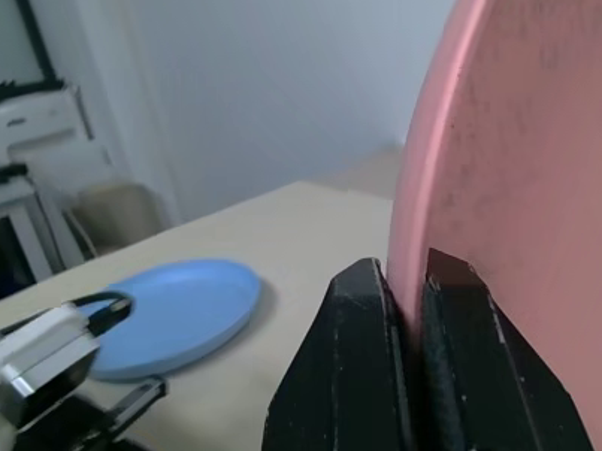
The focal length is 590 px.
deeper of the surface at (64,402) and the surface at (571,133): The surface at (64,402).
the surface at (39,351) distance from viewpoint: 26.1 centimeters.
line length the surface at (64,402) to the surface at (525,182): 25.8 centimeters.
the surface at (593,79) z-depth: 11.7 centimeters.
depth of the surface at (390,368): 6.6 centimeters.
